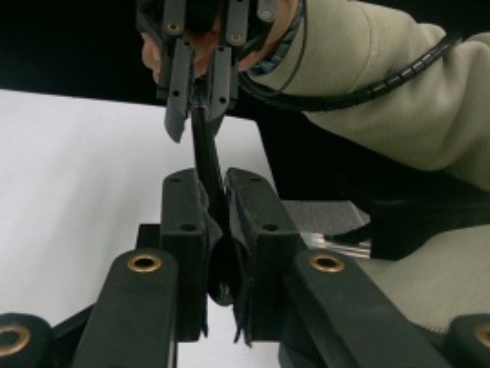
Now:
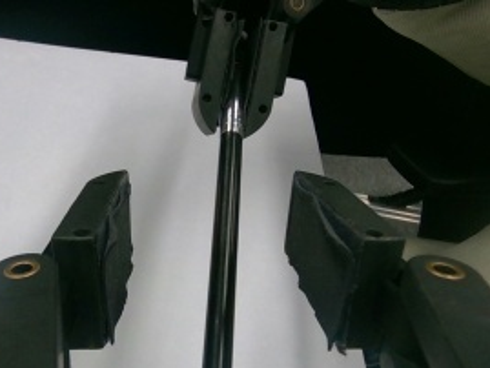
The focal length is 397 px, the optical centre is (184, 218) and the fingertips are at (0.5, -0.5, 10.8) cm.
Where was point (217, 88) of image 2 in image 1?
[183, 86]
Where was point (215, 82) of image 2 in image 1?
[181, 82]
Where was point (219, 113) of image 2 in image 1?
[186, 107]
